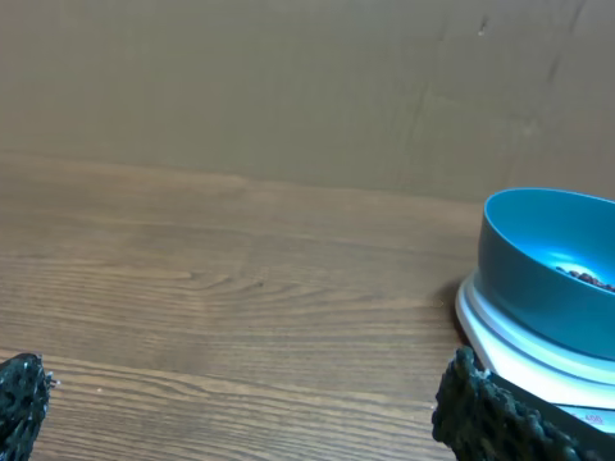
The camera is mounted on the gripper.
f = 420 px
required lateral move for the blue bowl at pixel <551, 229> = right
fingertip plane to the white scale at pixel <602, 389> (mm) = 138
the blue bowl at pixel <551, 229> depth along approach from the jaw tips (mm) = 277
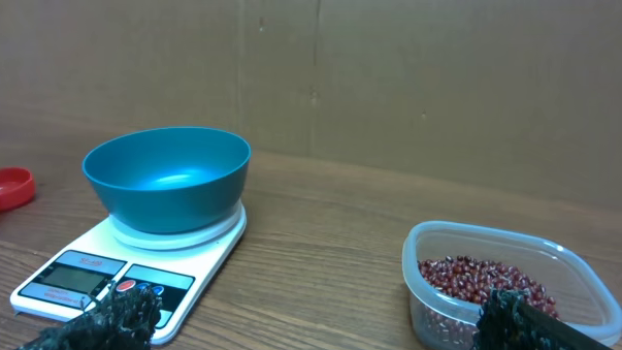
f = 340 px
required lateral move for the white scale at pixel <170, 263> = left
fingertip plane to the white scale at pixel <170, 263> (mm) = 192
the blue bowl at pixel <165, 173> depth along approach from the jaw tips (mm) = 322
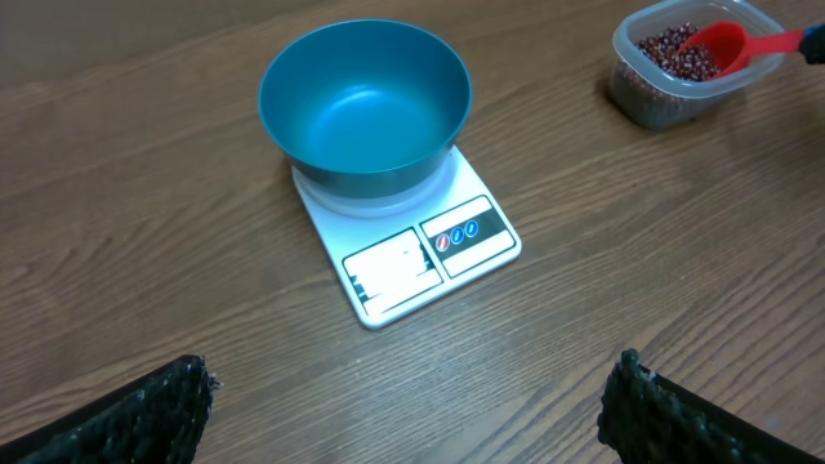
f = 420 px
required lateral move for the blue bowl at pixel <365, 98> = left
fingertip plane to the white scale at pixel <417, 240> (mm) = 247
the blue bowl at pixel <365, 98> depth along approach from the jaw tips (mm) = 346
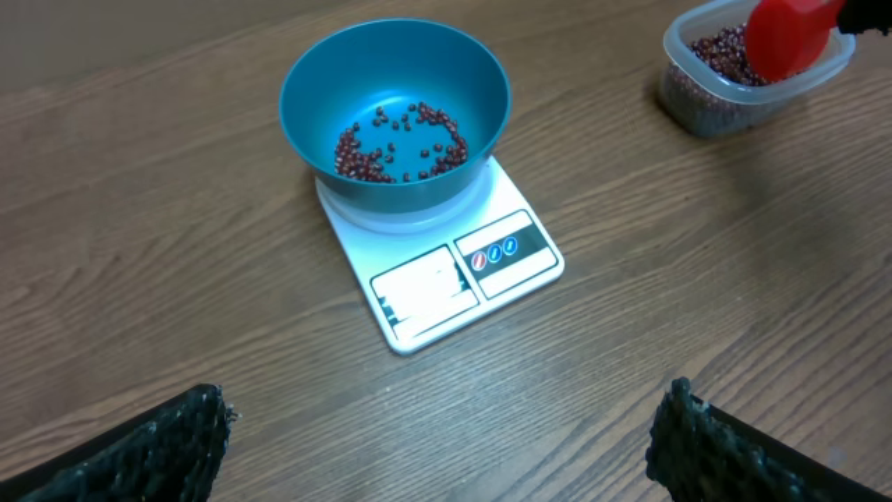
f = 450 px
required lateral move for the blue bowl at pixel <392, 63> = left
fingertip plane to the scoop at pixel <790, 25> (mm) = 316
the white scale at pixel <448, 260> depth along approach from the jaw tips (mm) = 247
